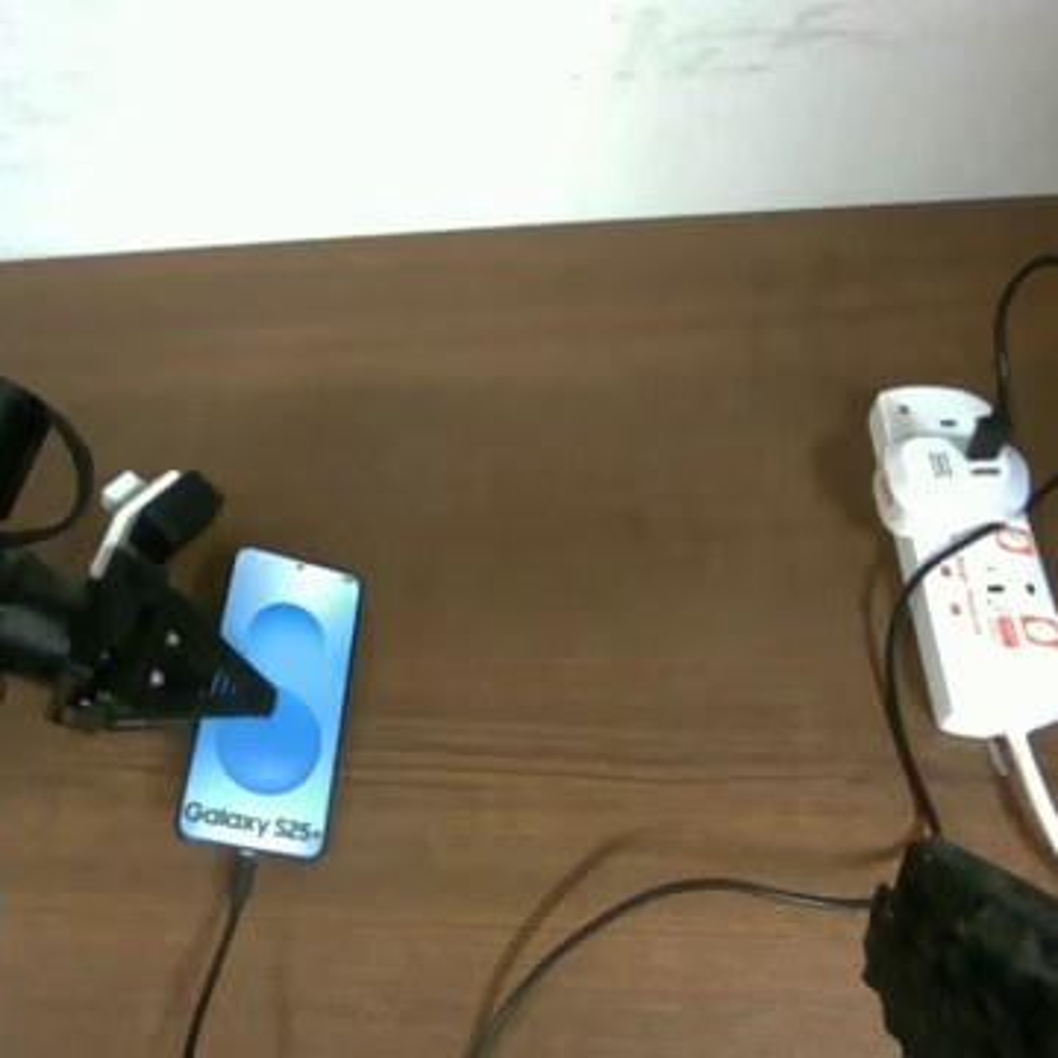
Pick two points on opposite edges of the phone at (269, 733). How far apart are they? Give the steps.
True size: about 15.0 cm
Edges: (250, 846), (300, 563)
Size in pixels = sqrt((300 - 250)^2 + (846 - 563)^2) = 287 px
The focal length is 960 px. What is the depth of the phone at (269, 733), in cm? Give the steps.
Distance from the camera = focal length * true size / size in pixels = 960 * 15.0 / 287 = 50.2 cm
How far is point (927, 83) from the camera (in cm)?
60.8
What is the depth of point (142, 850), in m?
0.492
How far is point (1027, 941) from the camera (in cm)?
7.3
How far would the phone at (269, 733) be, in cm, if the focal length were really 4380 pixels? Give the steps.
Distance from the camera = focal length * true size / size in pixels = 4380 * 15.0 / 287 = 228.9 cm
